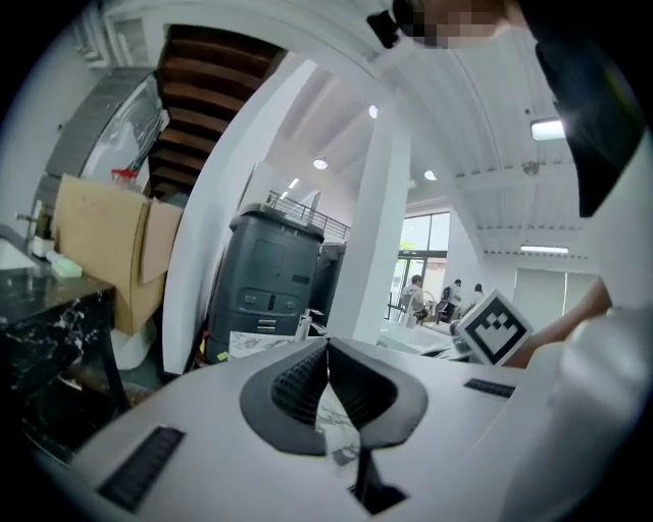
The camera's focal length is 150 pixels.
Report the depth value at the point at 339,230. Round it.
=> about 5.86 meters
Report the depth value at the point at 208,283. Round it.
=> about 1.06 meters
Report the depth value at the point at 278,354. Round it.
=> about 0.08 meters
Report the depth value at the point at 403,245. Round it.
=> about 6.28 meters
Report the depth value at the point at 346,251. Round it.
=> about 0.93 meters
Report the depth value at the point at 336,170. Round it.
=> about 5.04 meters
